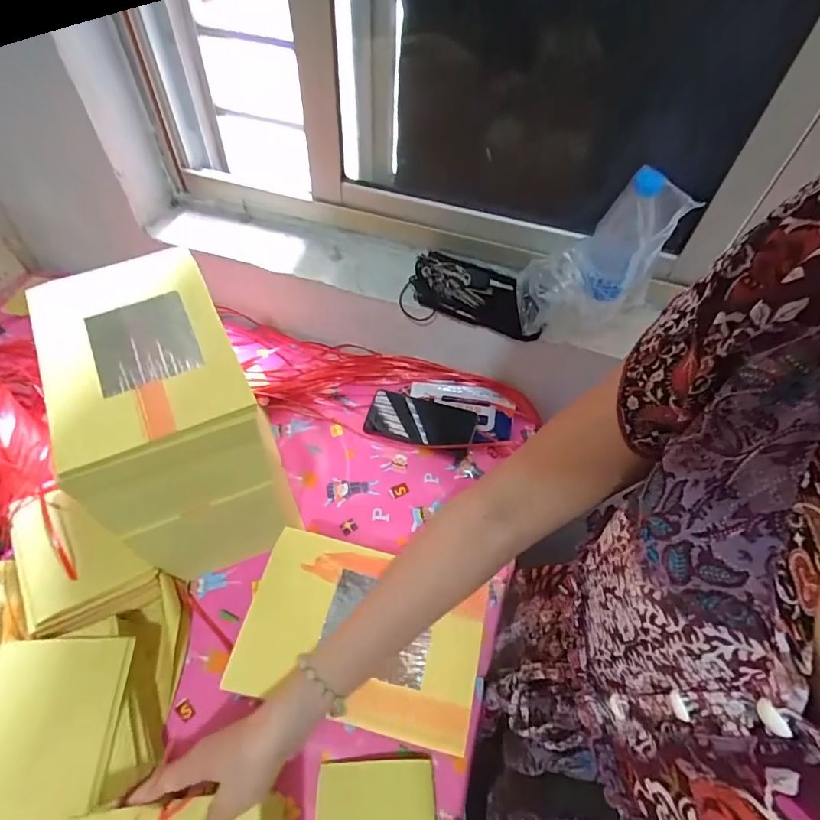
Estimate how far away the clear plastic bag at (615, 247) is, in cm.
63.2
